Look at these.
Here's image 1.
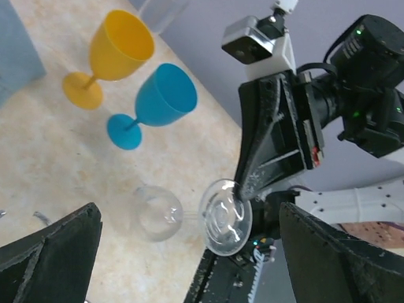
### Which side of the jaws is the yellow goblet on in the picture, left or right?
left

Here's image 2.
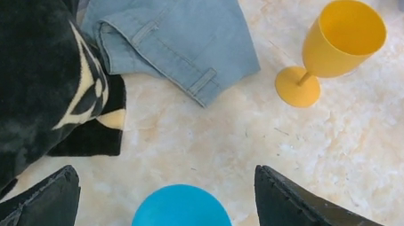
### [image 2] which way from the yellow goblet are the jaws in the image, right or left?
left

